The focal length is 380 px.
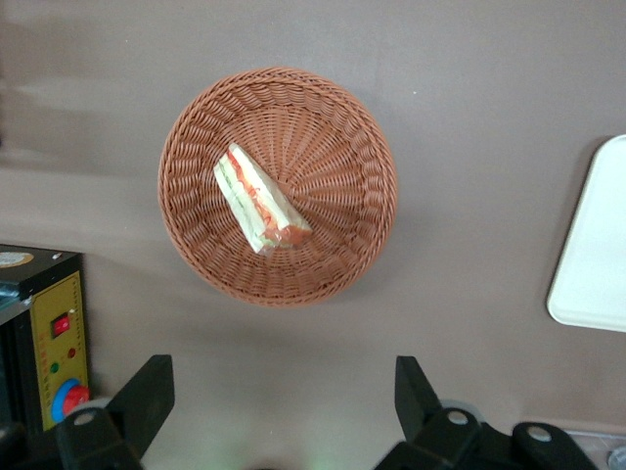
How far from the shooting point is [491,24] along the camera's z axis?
1.479 ft

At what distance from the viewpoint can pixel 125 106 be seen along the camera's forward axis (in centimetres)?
49.2

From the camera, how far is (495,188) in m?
0.504

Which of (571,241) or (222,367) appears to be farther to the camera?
(222,367)

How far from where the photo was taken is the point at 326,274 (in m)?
0.510

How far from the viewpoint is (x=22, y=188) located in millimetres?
527

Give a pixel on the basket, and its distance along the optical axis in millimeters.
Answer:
[341,137], 483 millimeters

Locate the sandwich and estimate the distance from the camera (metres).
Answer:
(259, 202), 0.418 metres

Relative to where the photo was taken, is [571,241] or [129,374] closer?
[571,241]

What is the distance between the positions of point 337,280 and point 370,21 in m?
0.321

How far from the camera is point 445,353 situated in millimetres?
575

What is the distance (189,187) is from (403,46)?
0.321m

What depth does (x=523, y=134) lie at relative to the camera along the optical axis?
484 millimetres

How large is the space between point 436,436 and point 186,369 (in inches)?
22.71

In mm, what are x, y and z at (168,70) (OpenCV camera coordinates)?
(-186, -214, 478)

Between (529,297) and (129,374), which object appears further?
(129,374)

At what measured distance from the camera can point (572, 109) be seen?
47.3 centimetres

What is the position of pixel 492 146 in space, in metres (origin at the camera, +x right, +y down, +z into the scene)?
(0.229, -0.121, 0.489)

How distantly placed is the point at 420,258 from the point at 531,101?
0.795ft
